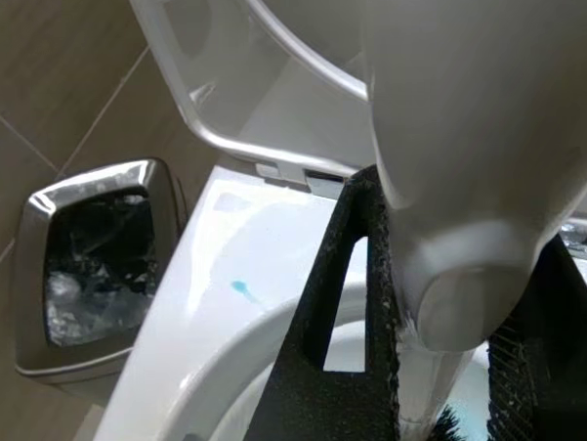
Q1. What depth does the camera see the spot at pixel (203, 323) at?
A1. 45.3 centimeters

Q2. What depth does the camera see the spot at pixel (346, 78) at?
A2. 34.7 centimeters

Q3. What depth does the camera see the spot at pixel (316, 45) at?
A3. 34.4 centimeters

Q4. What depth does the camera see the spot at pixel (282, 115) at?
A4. 41.0 centimeters

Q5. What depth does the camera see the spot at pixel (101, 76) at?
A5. 78.5 centimeters

